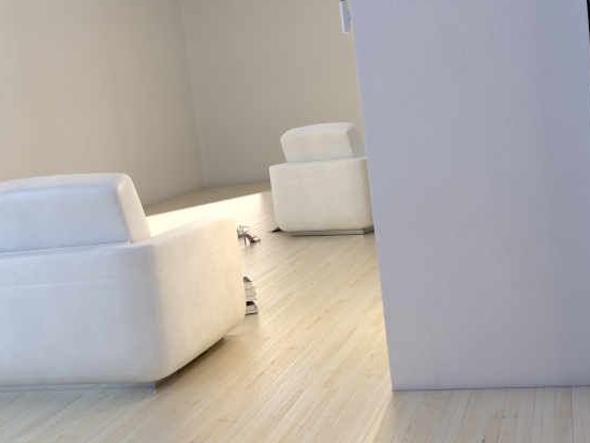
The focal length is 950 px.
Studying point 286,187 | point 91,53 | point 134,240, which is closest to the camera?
point 134,240

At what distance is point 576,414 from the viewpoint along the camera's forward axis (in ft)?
9.34

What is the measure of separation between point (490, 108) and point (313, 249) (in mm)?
3793

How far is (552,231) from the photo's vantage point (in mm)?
3054

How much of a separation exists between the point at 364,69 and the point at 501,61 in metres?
0.43

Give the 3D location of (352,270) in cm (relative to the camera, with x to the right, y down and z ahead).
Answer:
(34, 30, 572)

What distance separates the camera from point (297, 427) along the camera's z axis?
3000 millimetres

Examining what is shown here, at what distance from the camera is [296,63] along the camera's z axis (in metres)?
13.8

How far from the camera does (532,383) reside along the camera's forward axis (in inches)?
124

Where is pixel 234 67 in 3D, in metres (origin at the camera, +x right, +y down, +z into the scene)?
(-0.90, -2.28, 14.10)

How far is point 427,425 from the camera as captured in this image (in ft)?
9.48

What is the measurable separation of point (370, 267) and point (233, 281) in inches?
67.4

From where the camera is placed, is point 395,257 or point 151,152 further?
point 151,152

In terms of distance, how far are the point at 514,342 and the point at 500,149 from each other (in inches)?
24.8

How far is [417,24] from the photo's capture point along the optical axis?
10.1 ft

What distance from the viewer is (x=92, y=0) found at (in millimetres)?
11426

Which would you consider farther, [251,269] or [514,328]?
[251,269]

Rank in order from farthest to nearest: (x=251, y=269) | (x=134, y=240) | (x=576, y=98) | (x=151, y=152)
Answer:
1. (x=151, y=152)
2. (x=251, y=269)
3. (x=134, y=240)
4. (x=576, y=98)

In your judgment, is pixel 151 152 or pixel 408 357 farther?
pixel 151 152

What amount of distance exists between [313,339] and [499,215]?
130 cm

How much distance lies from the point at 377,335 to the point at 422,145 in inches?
47.3

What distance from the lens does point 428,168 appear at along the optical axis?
313 centimetres

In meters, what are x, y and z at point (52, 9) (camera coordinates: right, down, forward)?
(-2.69, -2.35, 10.46)
